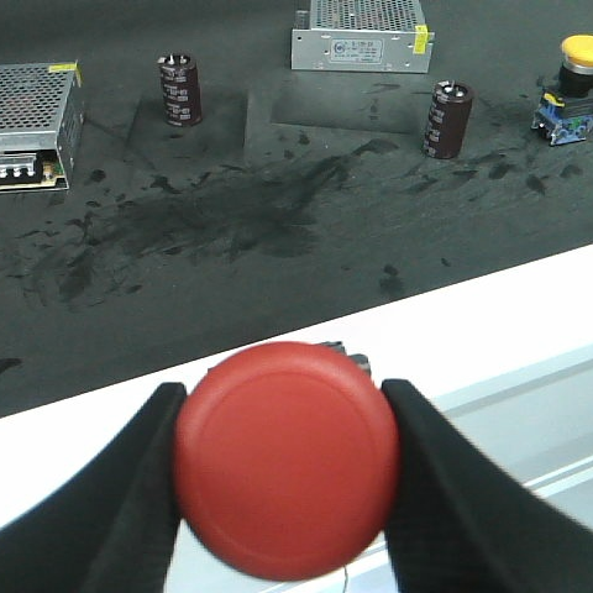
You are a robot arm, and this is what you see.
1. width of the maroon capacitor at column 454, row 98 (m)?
0.028 m
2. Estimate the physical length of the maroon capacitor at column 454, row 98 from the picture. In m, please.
0.057 m
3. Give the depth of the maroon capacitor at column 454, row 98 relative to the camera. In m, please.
0.448 m
